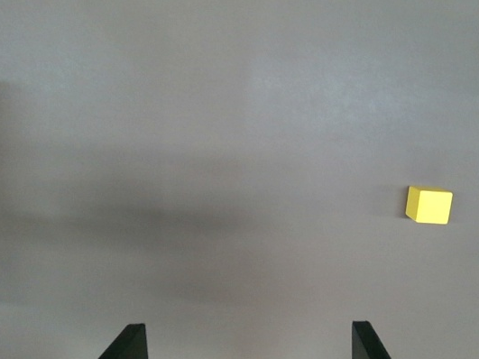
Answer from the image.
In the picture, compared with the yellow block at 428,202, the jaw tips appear lower.
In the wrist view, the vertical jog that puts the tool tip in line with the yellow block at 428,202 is 16 mm up.
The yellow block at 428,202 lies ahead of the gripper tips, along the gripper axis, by 368 mm.
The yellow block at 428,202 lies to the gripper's right.
